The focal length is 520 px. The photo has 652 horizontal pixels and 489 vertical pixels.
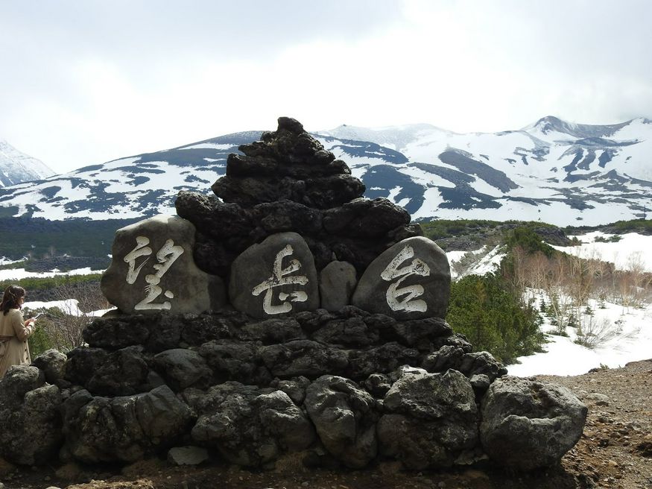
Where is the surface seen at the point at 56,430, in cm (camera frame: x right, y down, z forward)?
(-291, 201, 561)

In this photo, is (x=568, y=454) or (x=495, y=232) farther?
(x=495, y=232)

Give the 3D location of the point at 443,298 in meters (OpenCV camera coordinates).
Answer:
(1.56, 0.72, 6.90)

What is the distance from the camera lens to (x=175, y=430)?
214 inches

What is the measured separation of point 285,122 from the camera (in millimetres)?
8008

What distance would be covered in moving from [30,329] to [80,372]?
1045 millimetres

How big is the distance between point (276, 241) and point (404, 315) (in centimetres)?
193

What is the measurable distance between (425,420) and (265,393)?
5.77 feet

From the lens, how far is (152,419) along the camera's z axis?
5367 mm

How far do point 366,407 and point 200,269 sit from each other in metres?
2.76

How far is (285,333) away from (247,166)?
2553 millimetres

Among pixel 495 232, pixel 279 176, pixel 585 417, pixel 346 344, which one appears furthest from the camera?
pixel 495 232

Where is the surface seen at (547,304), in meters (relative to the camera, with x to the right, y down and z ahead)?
(11.68, 3.17, 27.47)

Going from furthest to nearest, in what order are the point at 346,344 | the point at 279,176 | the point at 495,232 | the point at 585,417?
the point at 495,232, the point at 279,176, the point at 346,344, the point at 585,417

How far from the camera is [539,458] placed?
5.24 m

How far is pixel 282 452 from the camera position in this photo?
546 centimetres

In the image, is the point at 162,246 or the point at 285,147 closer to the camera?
the point at 162,246

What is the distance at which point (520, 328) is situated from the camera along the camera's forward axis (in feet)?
54.7

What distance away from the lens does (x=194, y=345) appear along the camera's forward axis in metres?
6.31

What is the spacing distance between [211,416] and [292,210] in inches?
111

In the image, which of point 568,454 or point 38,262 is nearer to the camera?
point 568,454

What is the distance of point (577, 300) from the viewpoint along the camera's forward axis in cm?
2467

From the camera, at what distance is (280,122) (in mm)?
8047
